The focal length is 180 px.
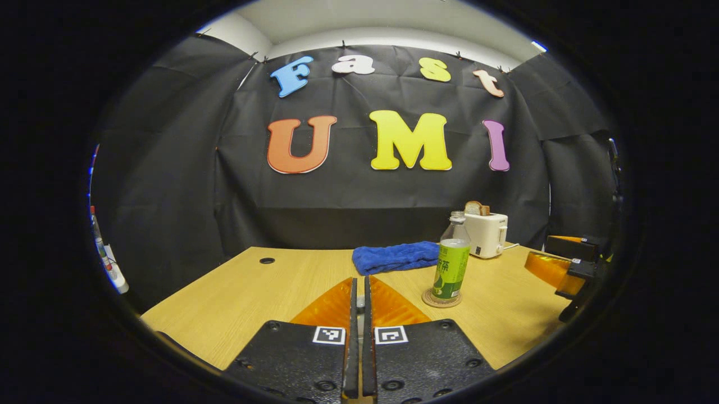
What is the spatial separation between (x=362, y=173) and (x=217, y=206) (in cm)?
67.1

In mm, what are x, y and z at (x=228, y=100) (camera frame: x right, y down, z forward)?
(-703, -651, 594)

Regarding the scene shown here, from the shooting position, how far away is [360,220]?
670mm

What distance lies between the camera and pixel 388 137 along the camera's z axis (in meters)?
0.677

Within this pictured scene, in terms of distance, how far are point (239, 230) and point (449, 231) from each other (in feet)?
2.597

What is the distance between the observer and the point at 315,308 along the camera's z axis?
0.092m

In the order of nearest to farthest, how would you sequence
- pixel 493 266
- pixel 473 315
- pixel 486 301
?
pixel 473 315, pixel 486 301, pixel 493 266

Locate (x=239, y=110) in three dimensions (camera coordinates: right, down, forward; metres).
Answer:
(-0.615, -0.561, 0.639)

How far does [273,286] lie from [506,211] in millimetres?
979

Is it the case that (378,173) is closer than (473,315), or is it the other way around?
(473,315)

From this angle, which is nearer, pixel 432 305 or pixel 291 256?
pixel 432 305

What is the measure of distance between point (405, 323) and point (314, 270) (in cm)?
45.3

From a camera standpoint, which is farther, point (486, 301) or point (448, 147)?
point (448, 147)

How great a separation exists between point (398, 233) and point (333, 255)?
10.35 inches

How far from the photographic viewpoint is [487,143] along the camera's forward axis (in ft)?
2.109

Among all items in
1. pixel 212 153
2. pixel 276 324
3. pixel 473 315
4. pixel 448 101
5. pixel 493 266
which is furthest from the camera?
pixel 448 101

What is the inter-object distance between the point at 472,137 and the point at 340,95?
25.82 inches

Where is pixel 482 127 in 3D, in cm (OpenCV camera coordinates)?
(60.3, -44.3, 64.7)

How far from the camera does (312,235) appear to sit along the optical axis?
66.9 centimetres

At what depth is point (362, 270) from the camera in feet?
1.476

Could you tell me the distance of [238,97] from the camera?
635mm

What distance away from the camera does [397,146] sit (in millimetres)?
675

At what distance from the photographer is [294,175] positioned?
0.670 meters
